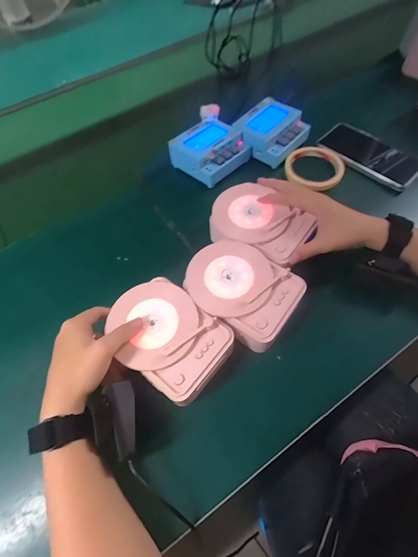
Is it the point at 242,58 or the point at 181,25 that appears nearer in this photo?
the point at 242,58

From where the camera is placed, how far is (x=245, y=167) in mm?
536

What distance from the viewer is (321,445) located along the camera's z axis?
429mm

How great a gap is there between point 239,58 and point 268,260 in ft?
1.808

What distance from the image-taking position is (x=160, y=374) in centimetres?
30.2

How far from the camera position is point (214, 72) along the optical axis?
66.0 centimetres

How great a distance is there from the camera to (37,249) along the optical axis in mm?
817

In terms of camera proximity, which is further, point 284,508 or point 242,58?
point 242,58

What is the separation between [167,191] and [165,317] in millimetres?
774

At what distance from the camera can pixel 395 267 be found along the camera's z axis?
352mm

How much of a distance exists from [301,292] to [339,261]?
0.070 meters

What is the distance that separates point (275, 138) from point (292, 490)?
21.35 inches

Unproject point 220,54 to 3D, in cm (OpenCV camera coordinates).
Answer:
(2.7, -51.1, 66.2)

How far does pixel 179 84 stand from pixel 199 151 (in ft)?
1.282

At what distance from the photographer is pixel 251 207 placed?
396 mm

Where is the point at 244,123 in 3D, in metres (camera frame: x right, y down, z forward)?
(0.060, -0.262, 0.492)

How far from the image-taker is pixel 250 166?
525 mm

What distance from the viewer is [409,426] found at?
0.407m

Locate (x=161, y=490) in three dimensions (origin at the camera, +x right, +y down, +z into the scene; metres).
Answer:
(-0.046, 0.206, 0.281)

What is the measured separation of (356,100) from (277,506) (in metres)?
0.829

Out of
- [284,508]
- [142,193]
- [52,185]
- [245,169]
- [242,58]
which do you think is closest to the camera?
[284,508]

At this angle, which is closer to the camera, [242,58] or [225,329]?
[225,329]

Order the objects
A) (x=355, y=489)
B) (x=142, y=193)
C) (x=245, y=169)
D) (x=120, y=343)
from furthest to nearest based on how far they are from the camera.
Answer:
(x=142, y=193) → (x=245, y=169) → (x=355, y=489) → (x=120, y=343)
